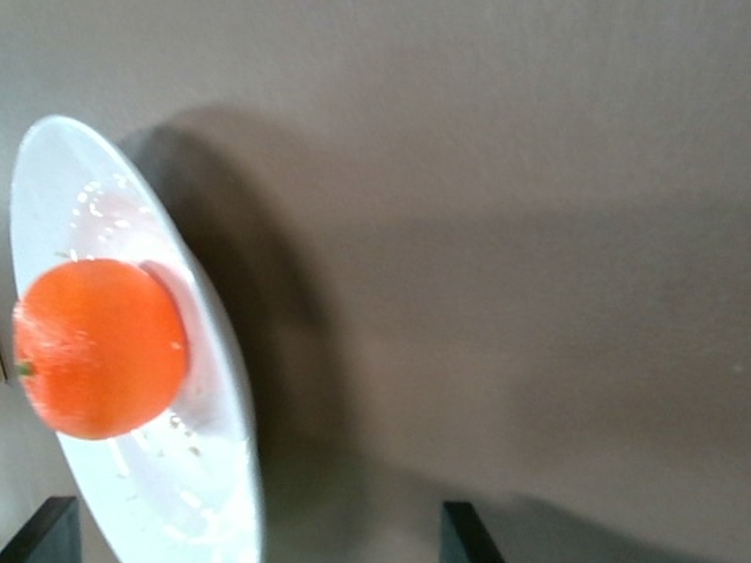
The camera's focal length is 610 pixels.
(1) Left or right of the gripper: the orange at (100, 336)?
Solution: left
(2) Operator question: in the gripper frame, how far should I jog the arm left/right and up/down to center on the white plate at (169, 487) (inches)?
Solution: 2.1 inches to the left / 1.8 inches down
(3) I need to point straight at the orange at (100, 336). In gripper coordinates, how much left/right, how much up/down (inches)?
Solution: 2.6 inches to the left / 1.4 inches up
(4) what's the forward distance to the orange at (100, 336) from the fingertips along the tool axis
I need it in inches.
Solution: approx. 2.7 inches
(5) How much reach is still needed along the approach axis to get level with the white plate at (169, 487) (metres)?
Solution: approx. 0.120 metres
